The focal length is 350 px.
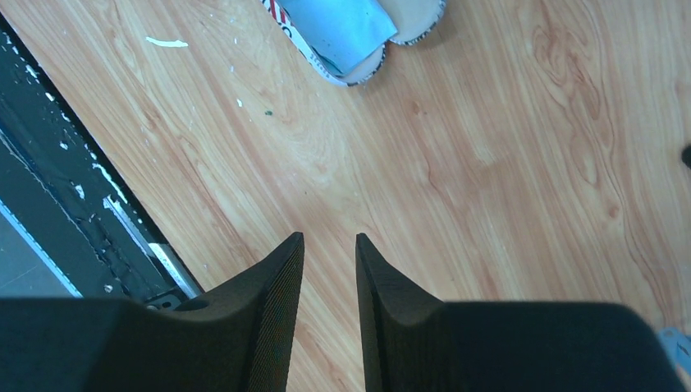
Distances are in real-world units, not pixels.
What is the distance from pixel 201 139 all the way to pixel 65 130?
0.421 feet

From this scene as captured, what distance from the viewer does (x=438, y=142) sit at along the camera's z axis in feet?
0.925

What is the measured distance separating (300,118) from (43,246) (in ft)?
0.990

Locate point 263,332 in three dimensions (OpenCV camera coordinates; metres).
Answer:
(-0.017, 0.029, 0.075)

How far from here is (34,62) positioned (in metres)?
0.293

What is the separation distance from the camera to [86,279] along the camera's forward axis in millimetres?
363

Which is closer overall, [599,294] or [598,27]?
[598,27]

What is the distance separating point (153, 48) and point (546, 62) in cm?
29.9

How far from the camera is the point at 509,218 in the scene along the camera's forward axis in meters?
0.299

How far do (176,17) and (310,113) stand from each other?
0.412 feet

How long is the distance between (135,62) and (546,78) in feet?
1.047

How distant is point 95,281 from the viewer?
36.2cm

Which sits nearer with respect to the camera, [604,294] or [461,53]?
[461,53]

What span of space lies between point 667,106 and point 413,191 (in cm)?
19.2

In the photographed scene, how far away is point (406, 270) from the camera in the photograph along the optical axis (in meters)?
0.327

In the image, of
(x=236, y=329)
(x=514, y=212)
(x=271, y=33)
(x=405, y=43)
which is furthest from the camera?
(x=514, y=212)

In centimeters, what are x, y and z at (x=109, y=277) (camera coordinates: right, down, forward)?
(-24.2, 8.3, 35.7)

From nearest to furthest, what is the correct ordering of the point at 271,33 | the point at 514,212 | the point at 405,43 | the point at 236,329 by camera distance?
1. the point at 236,329
2. the point at 405,43
3. the point at 271,33
4. the point at 514,212

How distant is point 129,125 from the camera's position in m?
0.302

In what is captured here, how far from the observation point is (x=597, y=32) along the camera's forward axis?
0.244 metres

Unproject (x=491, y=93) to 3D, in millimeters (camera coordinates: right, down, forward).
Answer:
(110, -77, 265)

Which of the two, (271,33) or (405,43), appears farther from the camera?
(271,33)

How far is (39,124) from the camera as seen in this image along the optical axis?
1.019ft
